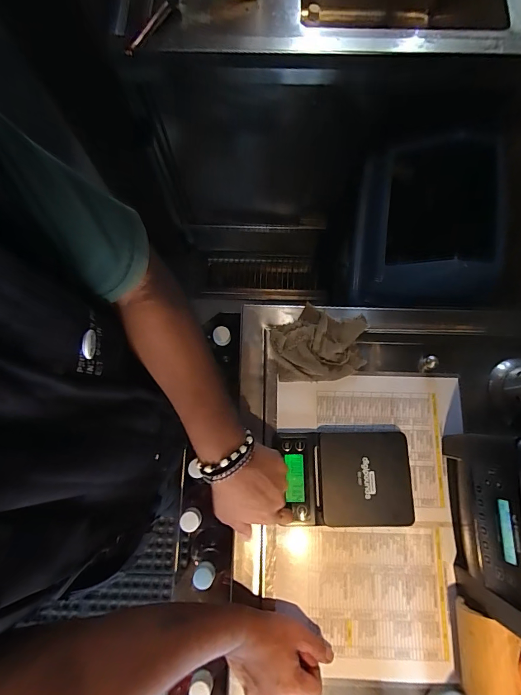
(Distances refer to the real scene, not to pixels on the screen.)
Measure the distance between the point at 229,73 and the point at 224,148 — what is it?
0.658 m

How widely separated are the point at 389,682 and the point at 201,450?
1.361 ft

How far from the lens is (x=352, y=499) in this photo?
19.59 inches

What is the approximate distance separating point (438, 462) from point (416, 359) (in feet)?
0.516

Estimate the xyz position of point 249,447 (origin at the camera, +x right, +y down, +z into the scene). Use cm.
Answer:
(-1.3, 11.3, 40.1)

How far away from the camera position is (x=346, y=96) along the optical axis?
824mm

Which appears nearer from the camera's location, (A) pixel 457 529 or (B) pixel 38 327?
(B) pixel 38 327

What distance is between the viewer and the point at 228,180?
1.490 metres

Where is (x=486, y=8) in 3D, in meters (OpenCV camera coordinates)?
(0.591, -0.885, 0.927)

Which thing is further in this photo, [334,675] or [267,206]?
[267,206]

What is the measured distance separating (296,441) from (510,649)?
33.6 cm

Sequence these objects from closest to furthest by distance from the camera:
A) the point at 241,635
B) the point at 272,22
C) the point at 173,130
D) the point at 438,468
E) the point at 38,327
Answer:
the point at 38,327 < the point at 241,635 < the point at 438,468 < the point at 272,22 < the point at 173,130

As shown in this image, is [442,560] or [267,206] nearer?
[442,560]

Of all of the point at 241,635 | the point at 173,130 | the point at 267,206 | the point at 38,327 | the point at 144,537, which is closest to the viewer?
the point at 38,327

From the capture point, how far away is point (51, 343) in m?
0.261

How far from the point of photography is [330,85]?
31.26 inches

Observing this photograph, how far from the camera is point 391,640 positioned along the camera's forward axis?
0.476 meters

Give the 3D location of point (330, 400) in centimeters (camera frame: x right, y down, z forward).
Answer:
(10.9, 8.2, 55.0)

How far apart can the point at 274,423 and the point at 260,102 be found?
31.04 inches

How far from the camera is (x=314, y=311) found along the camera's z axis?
0.576 m

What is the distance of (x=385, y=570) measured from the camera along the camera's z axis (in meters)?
0.494

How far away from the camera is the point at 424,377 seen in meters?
0.557

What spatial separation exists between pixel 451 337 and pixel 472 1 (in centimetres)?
101.3
